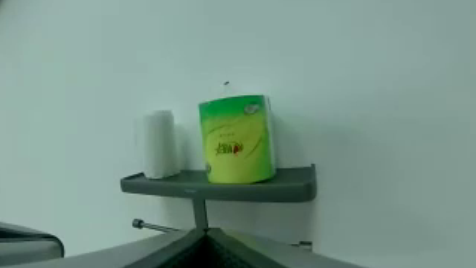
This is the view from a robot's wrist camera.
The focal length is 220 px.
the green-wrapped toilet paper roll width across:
0.082 meters
